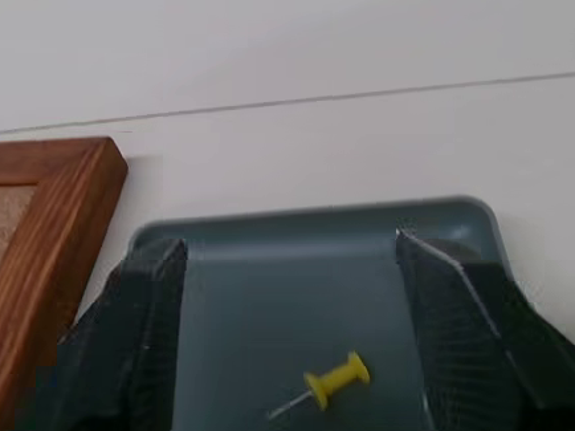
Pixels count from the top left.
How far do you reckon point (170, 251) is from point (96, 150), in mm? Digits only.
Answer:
88
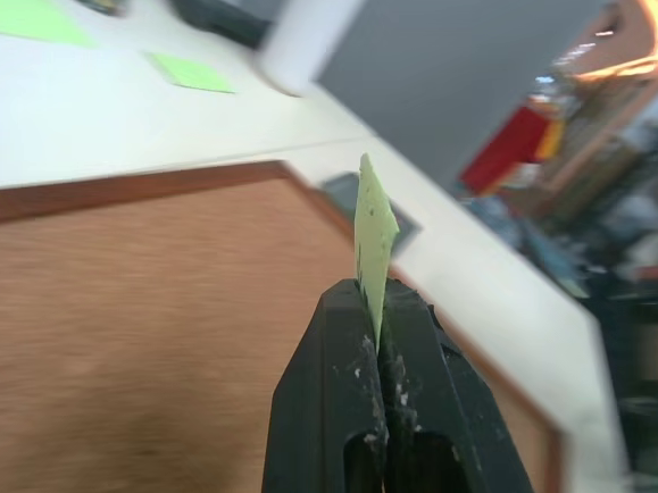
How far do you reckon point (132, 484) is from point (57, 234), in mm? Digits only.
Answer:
111
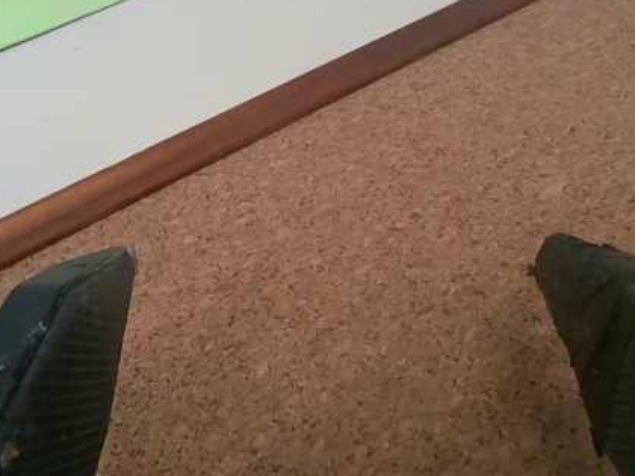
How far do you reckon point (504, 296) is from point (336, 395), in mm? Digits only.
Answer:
42
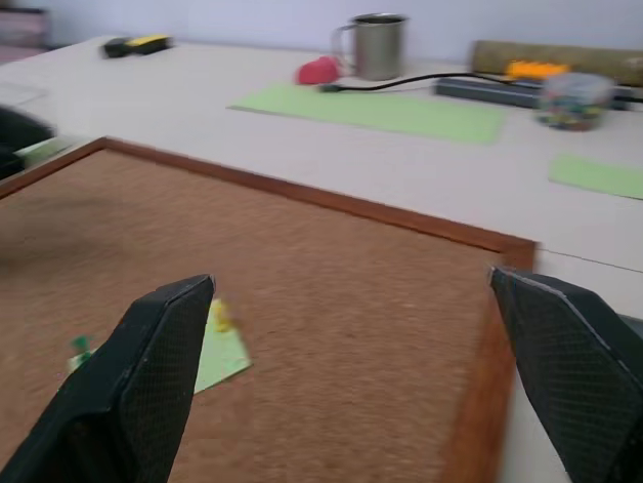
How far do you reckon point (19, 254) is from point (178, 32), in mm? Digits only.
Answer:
689
